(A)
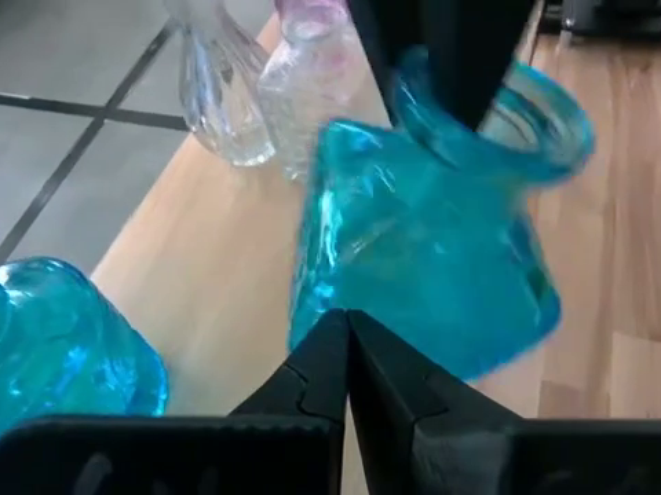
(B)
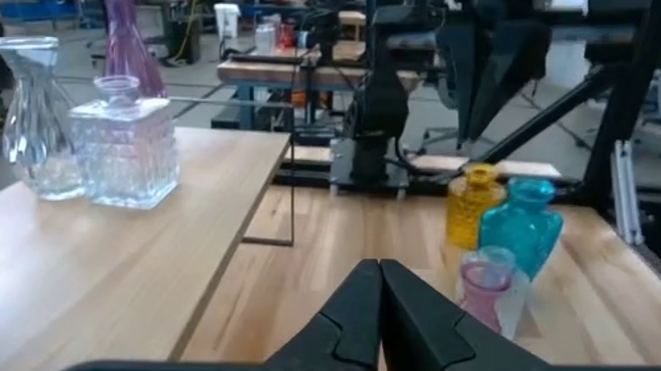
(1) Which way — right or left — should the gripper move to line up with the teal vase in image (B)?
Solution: right
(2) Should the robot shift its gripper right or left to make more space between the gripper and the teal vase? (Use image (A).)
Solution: right
